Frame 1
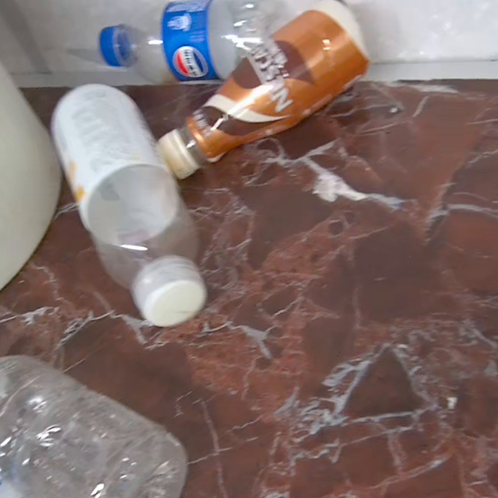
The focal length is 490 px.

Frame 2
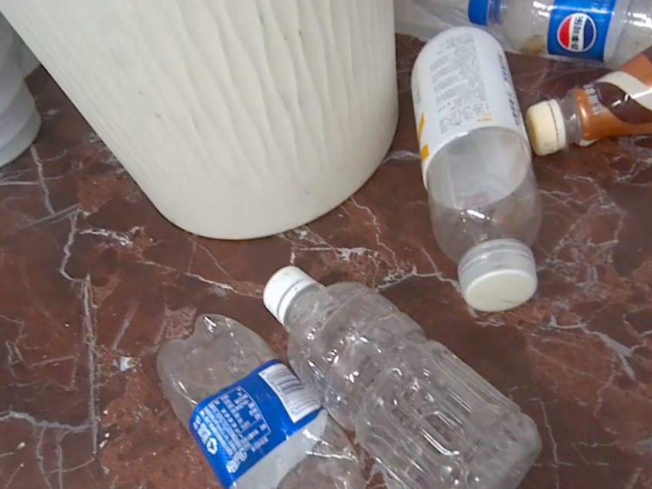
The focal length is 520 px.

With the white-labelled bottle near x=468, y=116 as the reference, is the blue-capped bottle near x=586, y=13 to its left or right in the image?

Right.

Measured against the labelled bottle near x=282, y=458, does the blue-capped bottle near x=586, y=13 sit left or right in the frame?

Right.

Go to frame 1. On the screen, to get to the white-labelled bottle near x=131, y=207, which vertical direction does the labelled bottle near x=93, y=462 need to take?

Up.

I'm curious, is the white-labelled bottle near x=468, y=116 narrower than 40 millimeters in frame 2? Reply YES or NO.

NO.

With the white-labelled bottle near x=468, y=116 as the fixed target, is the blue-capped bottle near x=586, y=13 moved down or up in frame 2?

Down.

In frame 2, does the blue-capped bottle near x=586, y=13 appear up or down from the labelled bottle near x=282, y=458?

Up.

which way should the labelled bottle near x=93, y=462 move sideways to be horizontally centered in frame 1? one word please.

Right.

